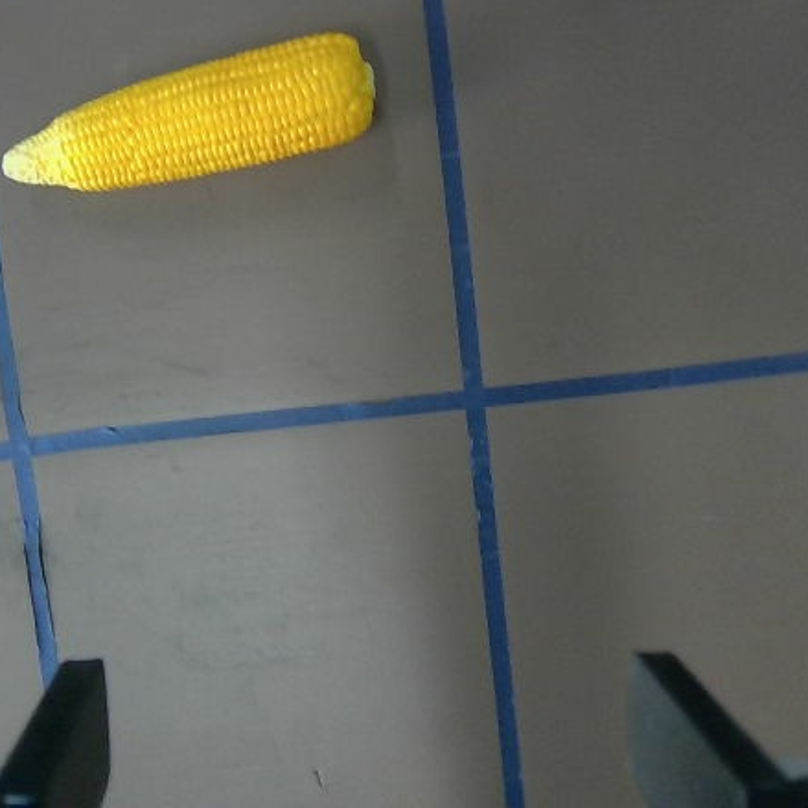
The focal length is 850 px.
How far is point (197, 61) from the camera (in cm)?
42.7
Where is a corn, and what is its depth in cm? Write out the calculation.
Location: (291, 98)
Endpoints: (5, 170), (372, 78)
Size in pixels = √((372 − 5)² + (170 − 78)²) = 378 px
Real size ≈ 18.2 cm
Distance from the camera = focal length × real size ÷ size in pixels = 850 × 18.2 ÷ 378 = 40.9 cm
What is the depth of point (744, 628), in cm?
43.4
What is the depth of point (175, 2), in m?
0.425
